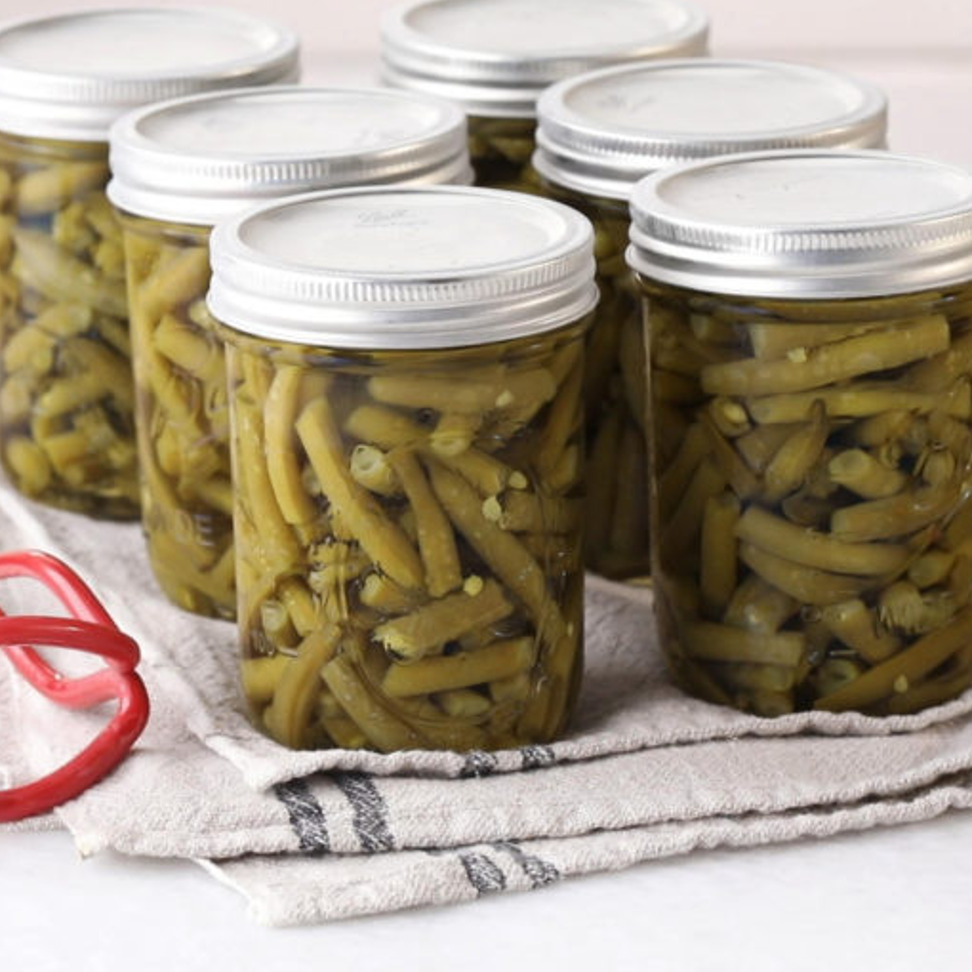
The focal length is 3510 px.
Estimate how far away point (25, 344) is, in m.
1.027
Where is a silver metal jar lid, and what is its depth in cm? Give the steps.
Position in the image: (401, 265)
Endpoints: (214, 273), (593, 262)
Apparent size = sqrt((593 - 214)^2 + (273 - 262)^2) = 379 px
Physical size ≈ 8.9 cm
Depth = focal length * physical size / apparent size = 3510 * 8.9 / 379 = 82.4 cm
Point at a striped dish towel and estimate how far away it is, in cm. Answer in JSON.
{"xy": [458, 799], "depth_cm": 82.7}
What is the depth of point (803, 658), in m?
0.865
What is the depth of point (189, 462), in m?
0.951
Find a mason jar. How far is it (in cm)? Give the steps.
Position in the image: (820, 424)
Endpoints: (812, 151), (830, 709)
Apparent size = sqrt((830 - 812)^2 + (709 - 151)^2) = 558 px
Physical size ≈ 13.5 cm
Depth = focal length * physical size / apparent size = 3510 * 13.5 / 558 = 84.9 cm
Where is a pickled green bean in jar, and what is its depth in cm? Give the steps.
Position in the image: (408, 465)
Endpoints: (401, 191), (416, 746)
Apparent size = sqrt((416 - 401)^2 + (746 - 191)^2) = 555 px
Physical size ≈ 13.1 cm
Depth = focal length * physical size / apparent size = 3510 * 13.1 / 555 = 82.8 cm
